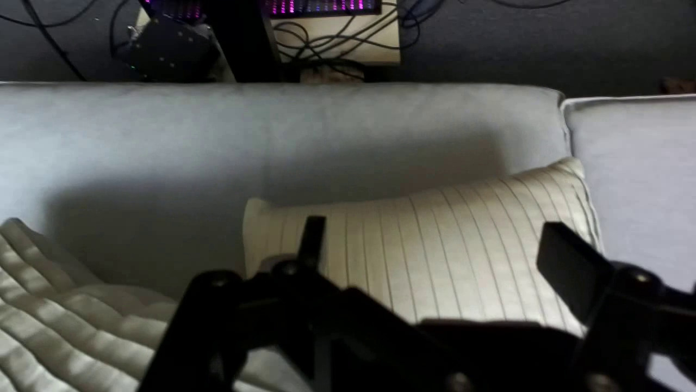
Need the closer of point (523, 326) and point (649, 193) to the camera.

Point (523, 326).

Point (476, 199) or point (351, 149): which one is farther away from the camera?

Point (351, 149).

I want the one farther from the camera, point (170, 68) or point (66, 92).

Point (170, 68).

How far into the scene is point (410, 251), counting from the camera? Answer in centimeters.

27.8 cm.

